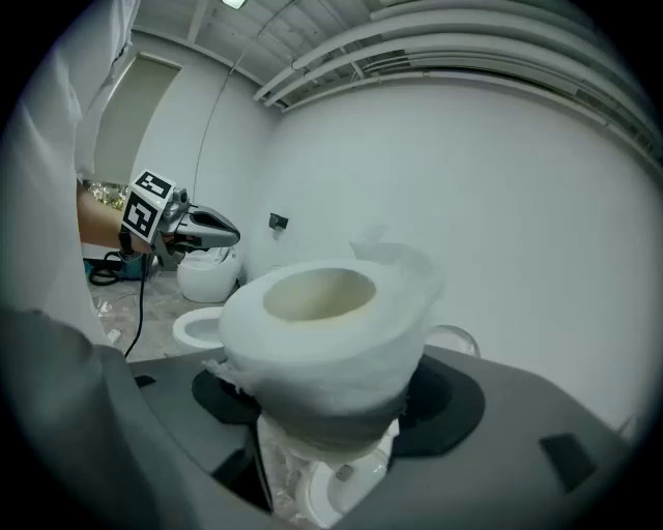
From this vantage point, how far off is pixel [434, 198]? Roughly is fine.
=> 2 ft.
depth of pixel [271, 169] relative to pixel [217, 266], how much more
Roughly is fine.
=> 1 ft.
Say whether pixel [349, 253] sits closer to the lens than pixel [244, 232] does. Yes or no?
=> Yes.
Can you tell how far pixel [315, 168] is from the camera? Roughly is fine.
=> 4 ft.
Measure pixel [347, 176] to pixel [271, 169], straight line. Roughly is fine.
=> 4 ft.
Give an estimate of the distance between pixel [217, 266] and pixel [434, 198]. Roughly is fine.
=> 6 ft.
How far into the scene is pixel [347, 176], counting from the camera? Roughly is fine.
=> 3 ft.
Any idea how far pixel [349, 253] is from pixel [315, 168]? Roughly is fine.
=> 3 ft.
